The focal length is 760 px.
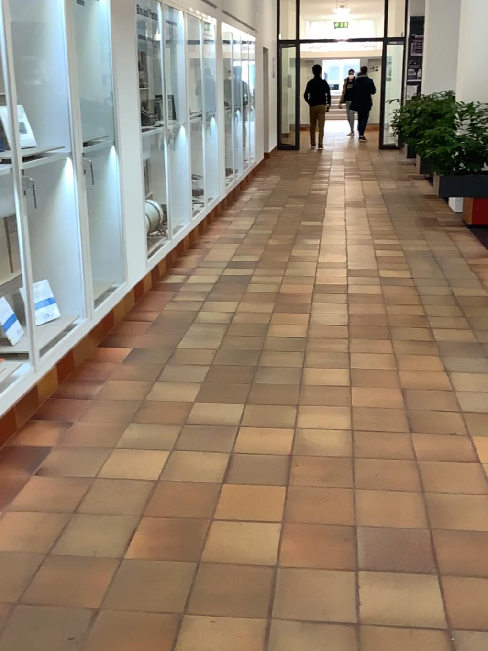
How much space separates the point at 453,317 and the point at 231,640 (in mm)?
3181

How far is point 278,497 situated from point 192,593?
2.04ft

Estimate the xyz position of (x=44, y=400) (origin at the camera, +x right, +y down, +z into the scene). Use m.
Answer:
(-0.96, 0.36, 3.73)

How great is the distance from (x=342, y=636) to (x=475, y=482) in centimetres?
102

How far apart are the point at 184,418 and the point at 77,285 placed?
134 cm

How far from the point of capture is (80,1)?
442 centimetres

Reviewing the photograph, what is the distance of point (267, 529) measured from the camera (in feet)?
8.82

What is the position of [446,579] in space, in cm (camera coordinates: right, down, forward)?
(62, 78, 239)

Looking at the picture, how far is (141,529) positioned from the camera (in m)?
2.70

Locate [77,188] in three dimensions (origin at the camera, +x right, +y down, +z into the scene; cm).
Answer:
(-98, -80, 443)

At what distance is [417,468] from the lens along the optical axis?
3.06 meters

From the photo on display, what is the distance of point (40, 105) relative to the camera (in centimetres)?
405

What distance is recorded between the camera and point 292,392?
151 inches

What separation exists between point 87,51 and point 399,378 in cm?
269

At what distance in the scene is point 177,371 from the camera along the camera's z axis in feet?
13.6

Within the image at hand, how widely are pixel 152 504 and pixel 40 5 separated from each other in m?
2.67

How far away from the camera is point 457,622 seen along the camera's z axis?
2.21m

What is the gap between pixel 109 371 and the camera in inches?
163
